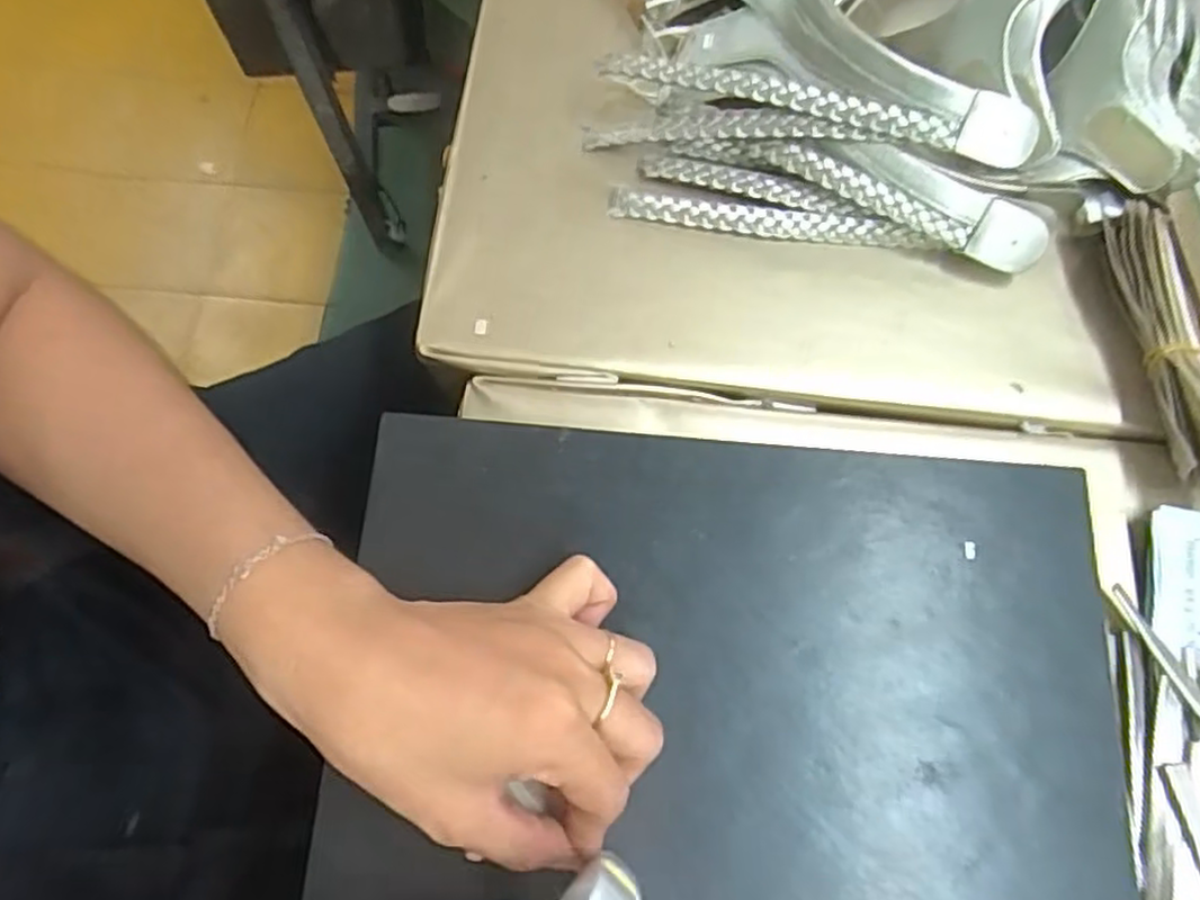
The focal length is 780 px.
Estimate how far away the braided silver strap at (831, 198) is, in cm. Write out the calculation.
Endpoints: (641, 163), (1048, 225)
Actual size ~ 19.9 cm
Size in pixels = sqrt((1048 - 641)**2 + (225 - 163)**2) = 412 px
Depth = focal length * actual size / size in pixels = 780 * 19.9 / 412 = 37.7 cm
